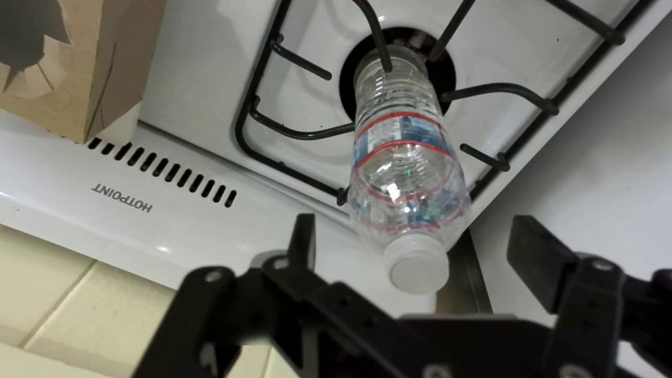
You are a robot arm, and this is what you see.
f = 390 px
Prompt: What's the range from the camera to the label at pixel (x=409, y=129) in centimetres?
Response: About 21.0 centimeters from the camera.

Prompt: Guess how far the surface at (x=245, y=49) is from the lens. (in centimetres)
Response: It's roughly 30.8 centimeters from the lens.

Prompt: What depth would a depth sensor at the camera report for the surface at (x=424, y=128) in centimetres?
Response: Close to 21.2 centimeters.

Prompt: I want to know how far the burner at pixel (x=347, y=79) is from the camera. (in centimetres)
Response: 33.6 centimeters, roughly.

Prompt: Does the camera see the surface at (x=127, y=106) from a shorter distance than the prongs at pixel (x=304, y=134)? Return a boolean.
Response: true

